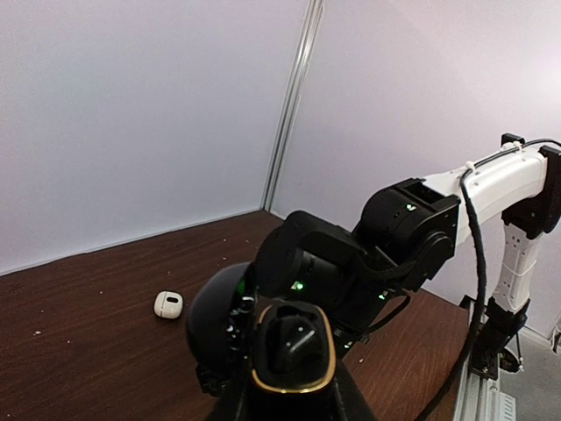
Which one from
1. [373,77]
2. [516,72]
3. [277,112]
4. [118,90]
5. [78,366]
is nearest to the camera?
[78,366]

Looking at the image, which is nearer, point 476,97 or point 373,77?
point 476,97

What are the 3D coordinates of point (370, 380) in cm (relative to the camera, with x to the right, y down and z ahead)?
(12.7, 24.8, 39.9)

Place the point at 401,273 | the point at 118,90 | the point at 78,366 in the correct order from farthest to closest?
the point at 118,90 > the point at 78,366 > the point at 401,273

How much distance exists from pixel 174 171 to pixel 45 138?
324 mm

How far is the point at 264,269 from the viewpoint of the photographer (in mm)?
227

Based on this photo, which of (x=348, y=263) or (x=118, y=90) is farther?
(x=118, y=90)

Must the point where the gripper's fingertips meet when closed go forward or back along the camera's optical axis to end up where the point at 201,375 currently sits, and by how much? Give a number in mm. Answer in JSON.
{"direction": "forward", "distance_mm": 117}

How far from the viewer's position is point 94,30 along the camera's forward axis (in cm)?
37.4

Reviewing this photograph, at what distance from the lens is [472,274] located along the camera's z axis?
699 millimetres

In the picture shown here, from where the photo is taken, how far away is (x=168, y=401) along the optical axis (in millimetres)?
294

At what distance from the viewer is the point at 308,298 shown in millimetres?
211

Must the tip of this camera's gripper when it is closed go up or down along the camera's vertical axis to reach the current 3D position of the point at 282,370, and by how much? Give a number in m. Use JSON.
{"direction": "up", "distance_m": 0.017}

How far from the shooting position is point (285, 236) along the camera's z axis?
0.724 feet

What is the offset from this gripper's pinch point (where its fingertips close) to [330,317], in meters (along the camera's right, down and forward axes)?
(0.034, 0.031, 0.148)

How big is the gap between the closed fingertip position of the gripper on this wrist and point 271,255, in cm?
13.7

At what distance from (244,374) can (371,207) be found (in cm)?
21.3

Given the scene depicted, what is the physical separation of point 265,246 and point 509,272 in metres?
0.42

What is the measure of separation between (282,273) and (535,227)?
35.9 cm

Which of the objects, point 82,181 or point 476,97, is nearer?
point 82,181

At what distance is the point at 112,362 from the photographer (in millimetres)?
315

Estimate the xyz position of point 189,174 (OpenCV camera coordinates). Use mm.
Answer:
(-247, -112, 708)

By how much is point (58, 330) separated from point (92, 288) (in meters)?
0.11

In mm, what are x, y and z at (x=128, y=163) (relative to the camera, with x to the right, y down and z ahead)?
(-337, -118, 553)

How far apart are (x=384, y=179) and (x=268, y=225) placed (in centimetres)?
36.1

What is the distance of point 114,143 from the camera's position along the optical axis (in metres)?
0.51

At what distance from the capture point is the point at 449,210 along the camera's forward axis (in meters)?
0.21
